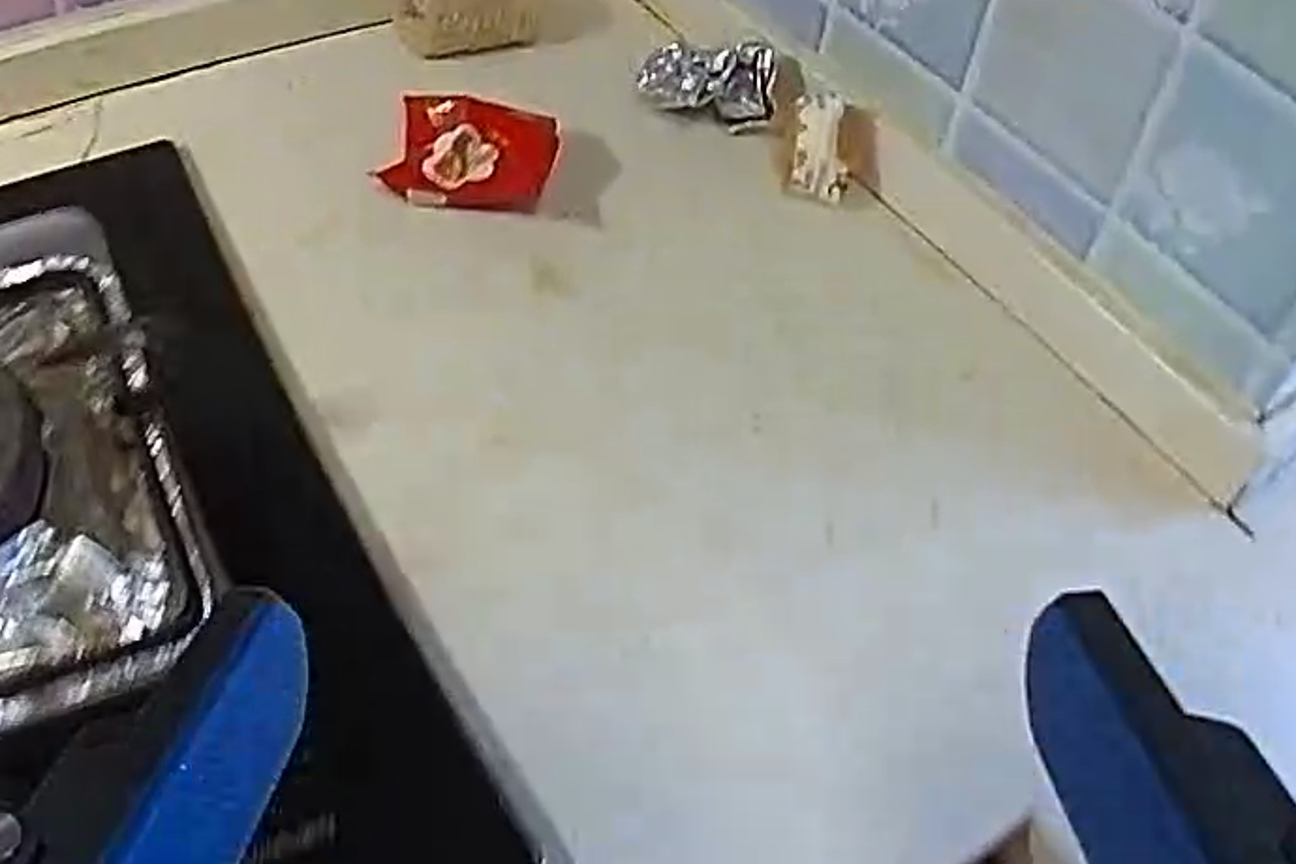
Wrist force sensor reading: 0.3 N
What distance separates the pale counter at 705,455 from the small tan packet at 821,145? That's roughly 0.184 metres.
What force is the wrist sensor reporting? The wrist sensor is reporting a force of 0.3 N.
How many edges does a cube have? A cube has twelve edges.
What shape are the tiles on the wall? The wall tiles are square.
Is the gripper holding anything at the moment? No, the gripper's jaws are open with nothing held between them.
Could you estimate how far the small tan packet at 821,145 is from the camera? The depth is 0.572 metres.
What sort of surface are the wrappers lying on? They are lying on a pale cream countertop.
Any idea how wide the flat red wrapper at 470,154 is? 0.076 metres or so.
